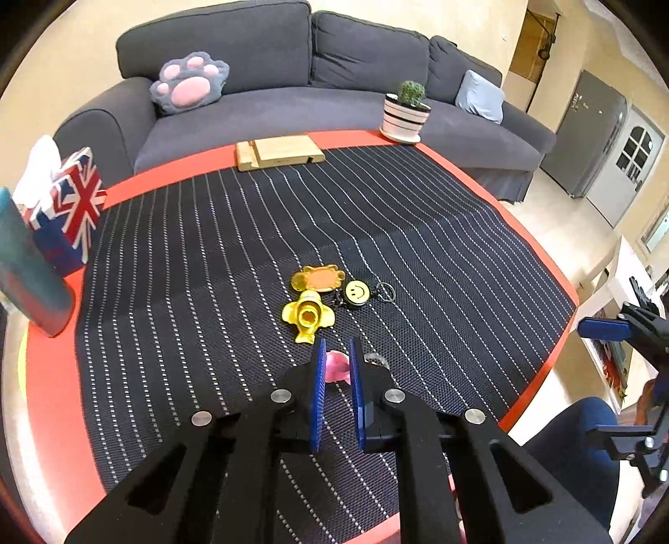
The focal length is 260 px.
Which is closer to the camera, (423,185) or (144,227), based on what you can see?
(144,227)

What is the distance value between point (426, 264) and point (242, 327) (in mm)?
190

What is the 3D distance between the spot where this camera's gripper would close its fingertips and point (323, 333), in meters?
0.069

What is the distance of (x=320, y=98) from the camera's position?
0.731m

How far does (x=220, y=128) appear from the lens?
500 mm

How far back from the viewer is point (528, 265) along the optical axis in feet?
0.966

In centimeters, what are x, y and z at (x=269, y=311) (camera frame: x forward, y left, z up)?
(20.3, 5.5, -2.2)

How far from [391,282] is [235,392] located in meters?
0.166

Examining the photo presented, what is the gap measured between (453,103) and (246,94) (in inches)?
44.39

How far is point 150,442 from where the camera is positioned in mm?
122

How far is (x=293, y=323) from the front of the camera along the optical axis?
0.654 feet

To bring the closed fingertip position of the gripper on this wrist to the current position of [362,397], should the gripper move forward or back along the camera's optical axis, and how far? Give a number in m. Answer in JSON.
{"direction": "back", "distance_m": 0.052}

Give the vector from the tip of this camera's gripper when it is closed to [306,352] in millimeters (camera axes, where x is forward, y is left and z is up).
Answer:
(57, 23, -17)

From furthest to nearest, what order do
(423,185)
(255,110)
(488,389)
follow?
(255,110) → (423,185) → (488,389)

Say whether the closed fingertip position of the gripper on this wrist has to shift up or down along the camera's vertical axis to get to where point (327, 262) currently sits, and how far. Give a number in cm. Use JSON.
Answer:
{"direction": "up", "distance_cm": 5.4}

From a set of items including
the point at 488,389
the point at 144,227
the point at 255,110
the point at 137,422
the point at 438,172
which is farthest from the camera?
the point at 255,110

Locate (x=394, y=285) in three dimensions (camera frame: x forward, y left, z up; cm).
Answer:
(23.8, -5.4, -0.2)

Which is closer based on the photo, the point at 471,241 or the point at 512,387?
the point at 512,387

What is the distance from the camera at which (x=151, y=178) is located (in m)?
0.298

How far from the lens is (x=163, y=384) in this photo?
151mm

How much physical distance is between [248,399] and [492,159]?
1.307 m

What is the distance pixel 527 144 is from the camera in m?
1.078

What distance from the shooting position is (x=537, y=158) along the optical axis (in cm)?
111.0

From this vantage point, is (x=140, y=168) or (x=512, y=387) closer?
(x=512, y=387)

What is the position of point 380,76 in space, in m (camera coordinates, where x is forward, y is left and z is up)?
(0.892, -0.198, 0.955)

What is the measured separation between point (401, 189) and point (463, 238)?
0.112 metres

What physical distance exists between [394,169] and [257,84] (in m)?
0.834
